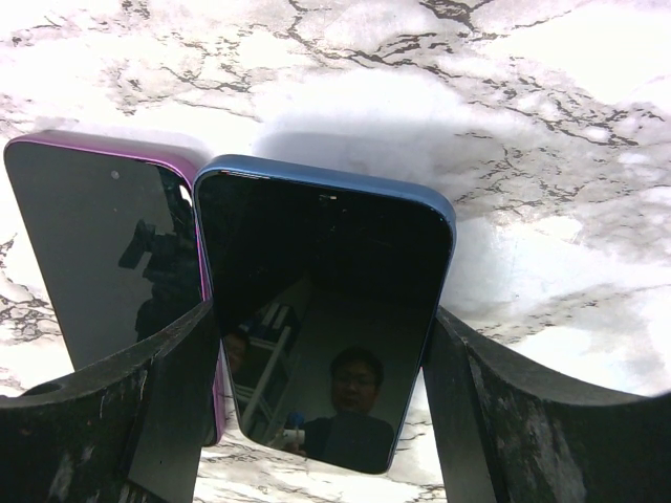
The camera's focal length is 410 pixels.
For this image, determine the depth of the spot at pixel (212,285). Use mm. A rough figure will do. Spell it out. One hundred thirty-eight millimetres.
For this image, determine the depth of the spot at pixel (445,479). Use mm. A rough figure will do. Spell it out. One hundred twelve millimetres.
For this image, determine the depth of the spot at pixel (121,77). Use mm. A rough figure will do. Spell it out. One hundred twenty-eight millimetres.
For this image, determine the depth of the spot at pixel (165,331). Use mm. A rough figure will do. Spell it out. One hundred ten millimetres.
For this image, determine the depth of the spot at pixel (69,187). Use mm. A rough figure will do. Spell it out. One hundred thirty-nine millimetres.
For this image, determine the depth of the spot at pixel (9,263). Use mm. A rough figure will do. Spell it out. One hundred seventy-five millimetres.
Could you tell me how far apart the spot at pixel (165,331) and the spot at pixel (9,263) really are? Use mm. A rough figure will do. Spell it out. One hundred seventeen millimetres.
